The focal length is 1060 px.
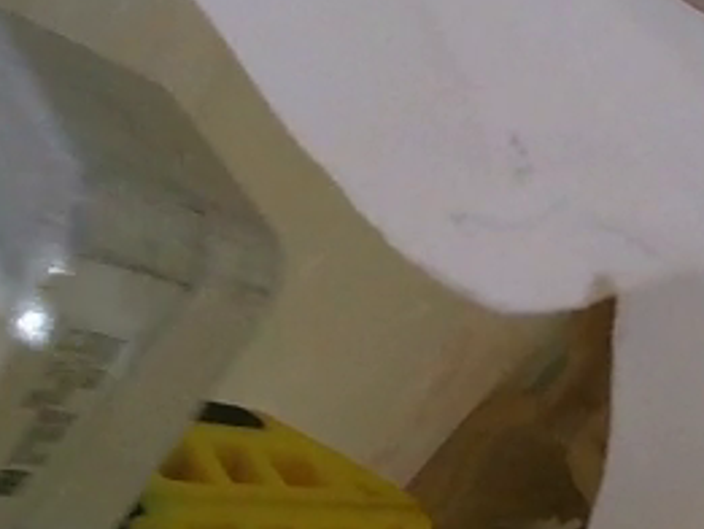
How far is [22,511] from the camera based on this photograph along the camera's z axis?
10.4 centimetres

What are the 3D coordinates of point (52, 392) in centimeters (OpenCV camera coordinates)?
(-2.6, 1.1, 9.5)

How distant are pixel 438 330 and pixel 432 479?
64mm

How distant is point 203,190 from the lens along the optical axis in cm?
10.2

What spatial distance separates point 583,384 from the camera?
0.31 m

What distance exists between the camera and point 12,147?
0.09 m

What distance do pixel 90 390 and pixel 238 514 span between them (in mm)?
71

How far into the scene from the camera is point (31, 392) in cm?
9.4

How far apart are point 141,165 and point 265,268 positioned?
0.048 ft

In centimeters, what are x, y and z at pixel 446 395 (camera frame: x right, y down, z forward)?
(2.9, 4.0, 31.8)

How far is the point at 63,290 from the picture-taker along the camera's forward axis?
8.9 cm

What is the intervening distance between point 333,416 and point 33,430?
0.20 meters

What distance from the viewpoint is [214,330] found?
0.10 metres

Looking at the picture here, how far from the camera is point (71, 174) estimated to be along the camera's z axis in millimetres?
90

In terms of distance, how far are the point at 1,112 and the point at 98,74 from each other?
19 mm

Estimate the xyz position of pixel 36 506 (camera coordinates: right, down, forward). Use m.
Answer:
(-0.030, 0.023, 0.104)

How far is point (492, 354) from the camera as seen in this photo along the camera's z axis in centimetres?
31.7
